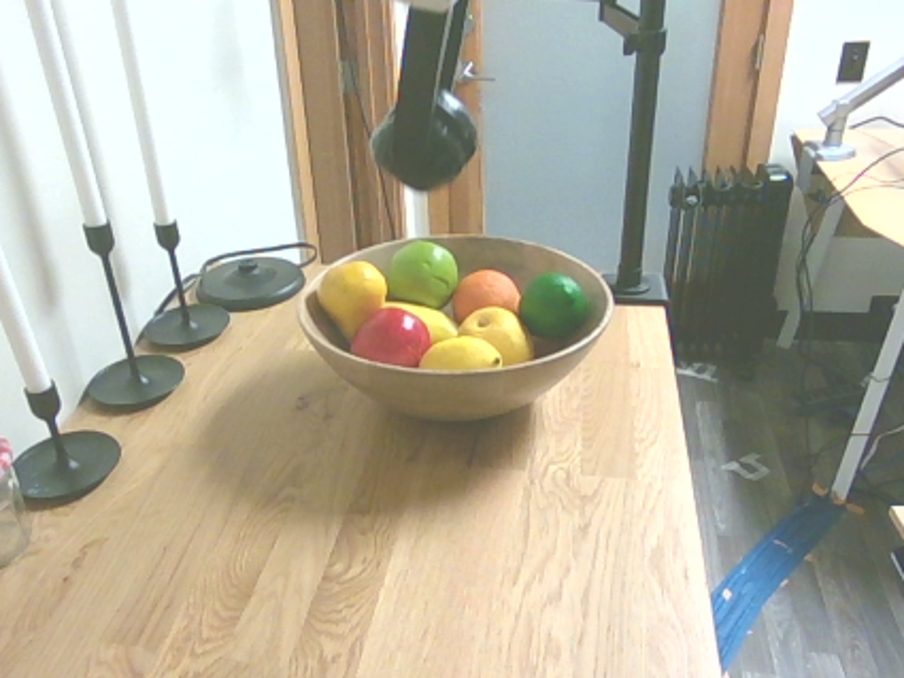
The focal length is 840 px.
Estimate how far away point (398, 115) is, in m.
0.466
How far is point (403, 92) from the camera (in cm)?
45.6
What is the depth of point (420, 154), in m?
0.479
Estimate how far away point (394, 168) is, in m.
0.489
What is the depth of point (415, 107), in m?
0.460
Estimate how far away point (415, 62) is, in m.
0.442
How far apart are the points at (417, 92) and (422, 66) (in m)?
0.015
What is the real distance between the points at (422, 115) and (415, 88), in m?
0.016
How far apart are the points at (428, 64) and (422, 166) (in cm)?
6.2
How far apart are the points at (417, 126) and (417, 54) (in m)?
0.042
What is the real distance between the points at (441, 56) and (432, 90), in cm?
2.0
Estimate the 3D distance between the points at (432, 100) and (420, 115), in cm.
1.2
